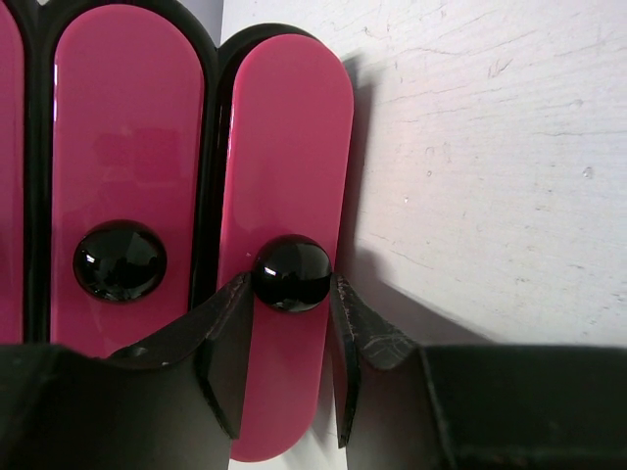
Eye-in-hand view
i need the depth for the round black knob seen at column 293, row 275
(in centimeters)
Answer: 13.4 cm
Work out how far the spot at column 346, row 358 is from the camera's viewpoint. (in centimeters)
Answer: 9.1 cm
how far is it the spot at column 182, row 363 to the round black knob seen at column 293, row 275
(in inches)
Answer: 2.7 in
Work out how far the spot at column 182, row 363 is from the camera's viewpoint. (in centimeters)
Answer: 6.8 cm
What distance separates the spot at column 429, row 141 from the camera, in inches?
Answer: 5.1 in
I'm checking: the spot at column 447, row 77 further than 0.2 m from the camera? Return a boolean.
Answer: False
